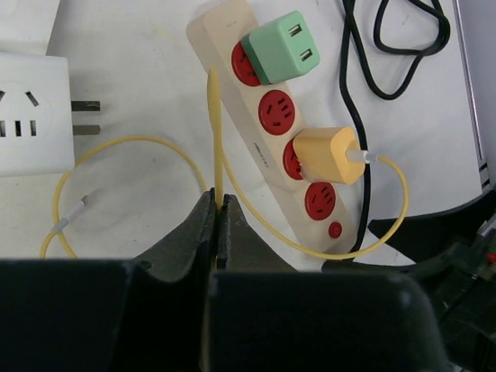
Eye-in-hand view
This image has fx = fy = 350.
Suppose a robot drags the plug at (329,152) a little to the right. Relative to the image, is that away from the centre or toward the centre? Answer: away from the centre
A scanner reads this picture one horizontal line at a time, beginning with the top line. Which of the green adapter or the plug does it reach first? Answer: the green adapter
